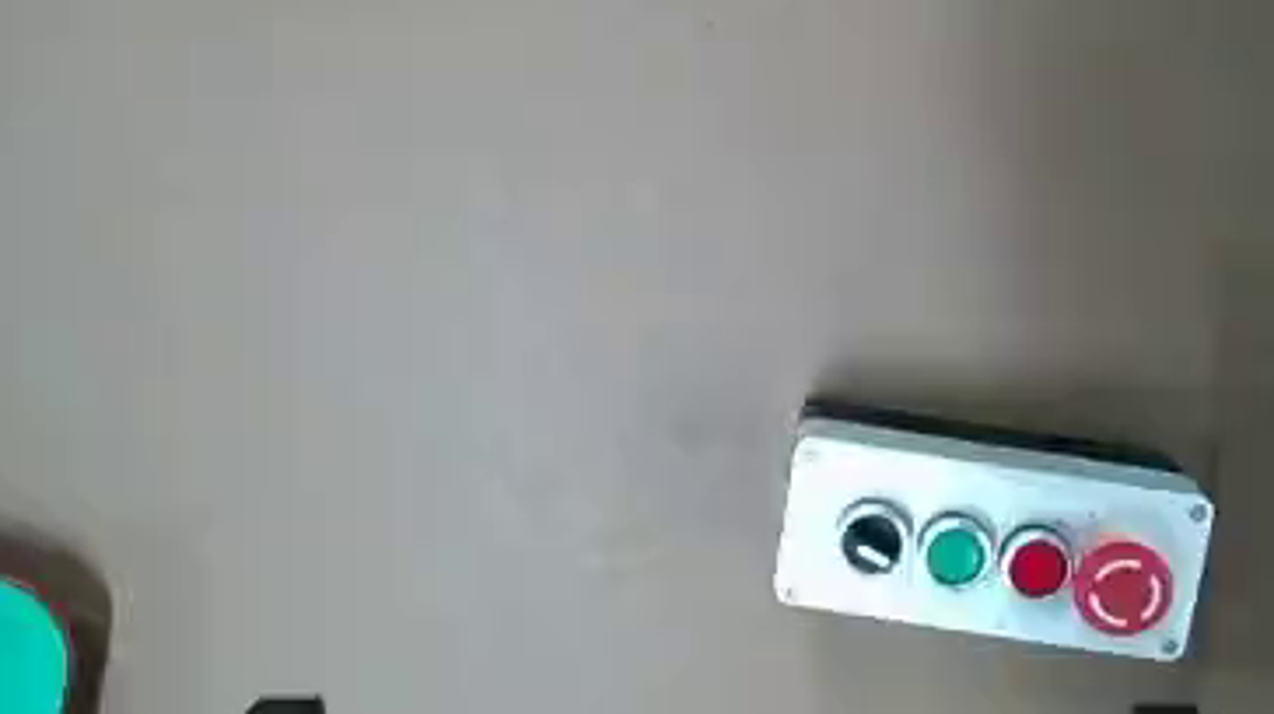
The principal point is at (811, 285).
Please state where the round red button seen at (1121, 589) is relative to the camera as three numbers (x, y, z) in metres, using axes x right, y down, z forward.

(0.121, 0.118, 0.527)

